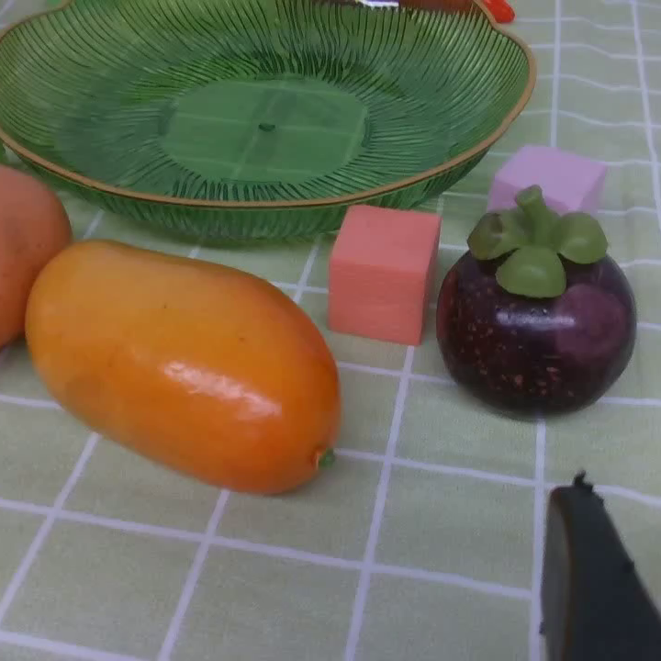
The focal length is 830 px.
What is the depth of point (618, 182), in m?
0.381
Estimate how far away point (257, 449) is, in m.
0.223
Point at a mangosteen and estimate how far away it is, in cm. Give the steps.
Pixel: (535, 306)
Edges: (487, 404), (595, 218)
Apparent span = sqrt((595 - 487)^2 + (404 - 218)^2) = 215 px
Real span: about 6.5 cm
Distance = focal length * real span / apparent span = 830 * 6.5 / 215 = 25.1 cm
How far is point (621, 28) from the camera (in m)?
0.500
